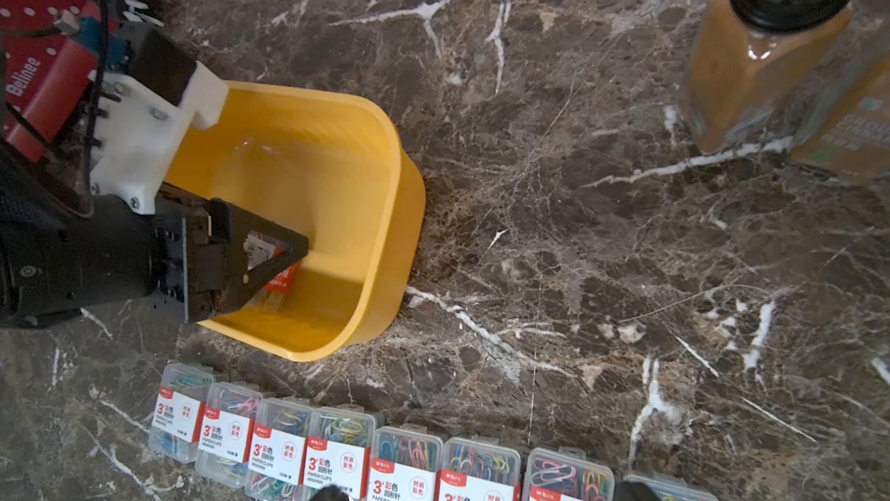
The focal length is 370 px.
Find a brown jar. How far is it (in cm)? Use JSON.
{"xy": [775, 20], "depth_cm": 14.1}
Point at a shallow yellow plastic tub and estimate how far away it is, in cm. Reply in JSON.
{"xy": [301, 154], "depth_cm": 32.2}
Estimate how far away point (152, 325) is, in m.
0.364
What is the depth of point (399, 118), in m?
0.302
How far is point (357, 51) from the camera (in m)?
0.322
